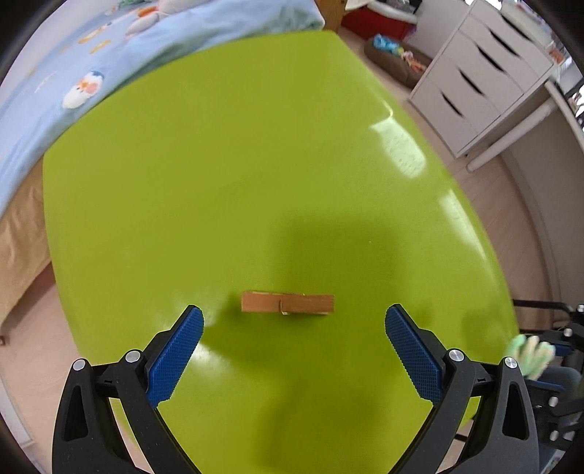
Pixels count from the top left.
Query: The green counter @ <255, 163> — depth? Answer in centimetres. Round it.
Result: The camera is 17 cm from the green counter @ <255, 163>.
Query: how far away is the point at <175, 225> from the camera in this shot
Answer in centimetres. Round it.
Result: It's about 15 cm away.
Query: How far off is the point at <420, 219> from whoever took this picture? Answer in centimetres. Round it.
Result: Looks like 18 cm.
